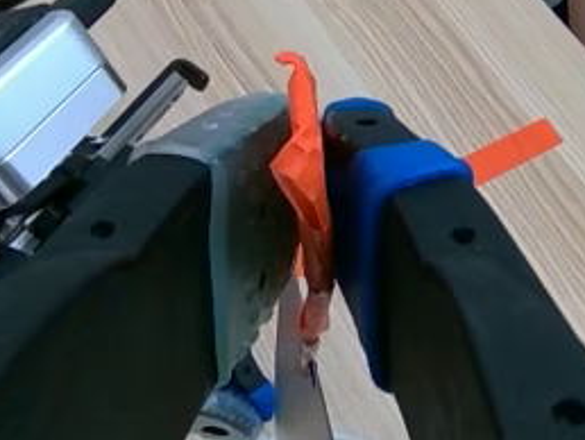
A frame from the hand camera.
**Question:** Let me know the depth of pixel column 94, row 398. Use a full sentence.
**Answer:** The distance between the lens and pixel column 94, row 398 is 8.5 cm.

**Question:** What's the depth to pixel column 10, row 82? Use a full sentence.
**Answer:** Pixel column 10, row 82 lies at roughly 19.4 cm from the camera.

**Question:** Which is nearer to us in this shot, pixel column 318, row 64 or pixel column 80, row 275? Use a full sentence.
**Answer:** Between pixel column 318, row 64 and pixel column 80, row 275, the lens is nearest to pixel column 80, row 275.

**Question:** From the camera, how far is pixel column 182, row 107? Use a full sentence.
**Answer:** Pixel column 182, row 107 appears at a camera distance of 50.9 cm.

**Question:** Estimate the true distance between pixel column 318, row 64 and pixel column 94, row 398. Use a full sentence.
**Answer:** The direct distance between pixel column 318, row 64 and pixel column 94, row 398 works out to 46.3 cm.

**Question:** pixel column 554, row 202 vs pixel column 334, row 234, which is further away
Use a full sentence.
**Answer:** For pixel column 554, row 202 versus pixel column 334, row 234, the deeper object is pixel column 554, row 202.

